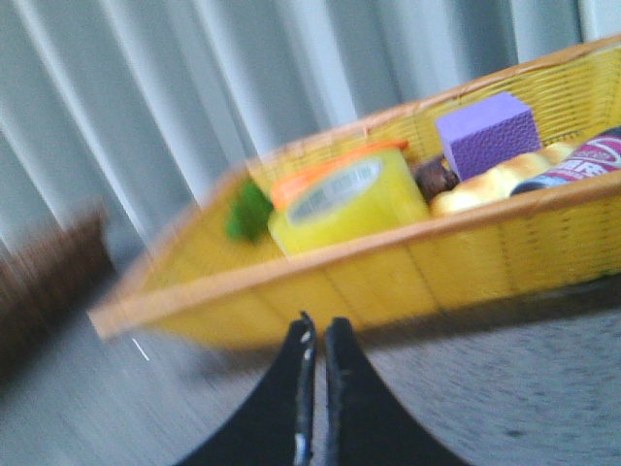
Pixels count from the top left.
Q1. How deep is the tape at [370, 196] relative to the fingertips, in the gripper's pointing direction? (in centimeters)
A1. About 20.1 cm, forward only.

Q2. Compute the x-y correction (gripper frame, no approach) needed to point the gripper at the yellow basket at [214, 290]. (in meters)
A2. Move the gripper 0.054 m left and 0.058 m down.

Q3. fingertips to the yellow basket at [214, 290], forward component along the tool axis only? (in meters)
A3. Roughly 0.138 m.

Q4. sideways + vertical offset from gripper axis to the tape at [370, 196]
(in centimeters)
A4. Aligning the claw with the tape at [370, 196] in the end effector's frame takes 3.9 cm right and 2.3 cm down.

